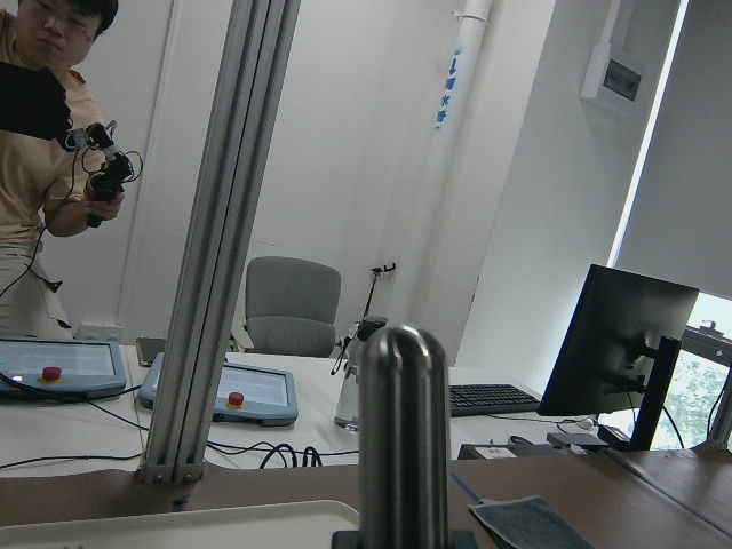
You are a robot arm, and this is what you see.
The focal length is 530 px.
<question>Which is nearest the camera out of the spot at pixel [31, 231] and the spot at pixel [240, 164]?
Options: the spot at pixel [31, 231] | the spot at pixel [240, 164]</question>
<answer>the spot at pixel [240, 164]</answer>
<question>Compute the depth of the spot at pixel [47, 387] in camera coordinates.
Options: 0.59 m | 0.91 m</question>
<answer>0.91 m</answer>
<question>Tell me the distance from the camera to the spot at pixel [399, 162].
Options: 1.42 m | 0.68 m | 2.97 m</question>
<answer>2.97 m</answer>
